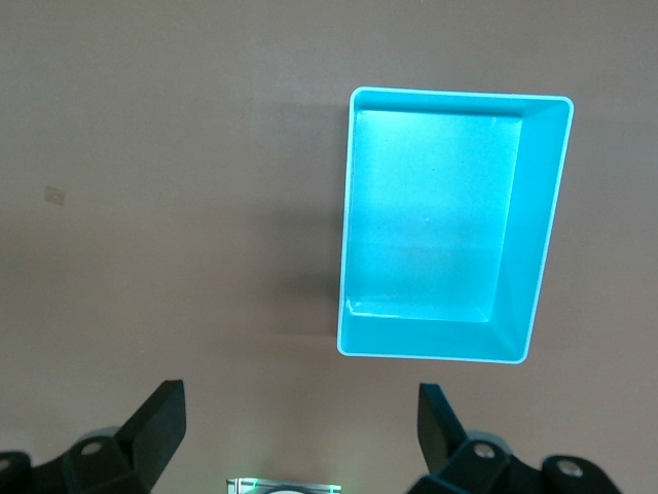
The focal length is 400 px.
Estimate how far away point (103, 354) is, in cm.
62.4
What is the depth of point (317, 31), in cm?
50.3
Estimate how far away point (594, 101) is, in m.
0.516
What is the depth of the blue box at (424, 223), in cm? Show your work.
Actual size ≈ 25.9 cm
Opposite edges: (344, 220), (550, 230)
Size in the image = sqrt((550 - 344)^2 + (230 - 220)^2) = 206 px
Distance = focal length * actual size / size in the image = 400 * 25.9 / 206 = 50.3 cm
